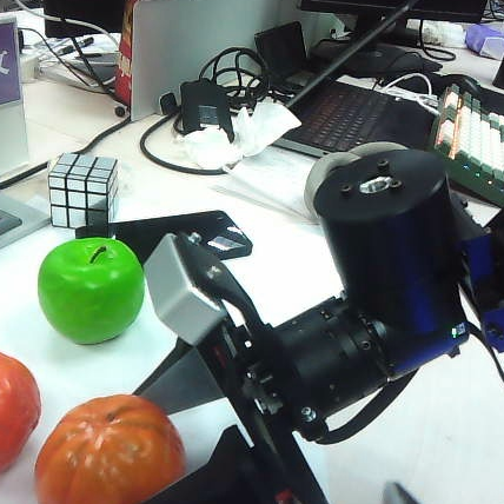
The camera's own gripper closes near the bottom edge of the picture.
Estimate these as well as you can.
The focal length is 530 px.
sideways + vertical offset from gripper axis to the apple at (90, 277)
91 millimeters left; 107 millimeters down
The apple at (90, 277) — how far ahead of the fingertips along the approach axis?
268 millimeters
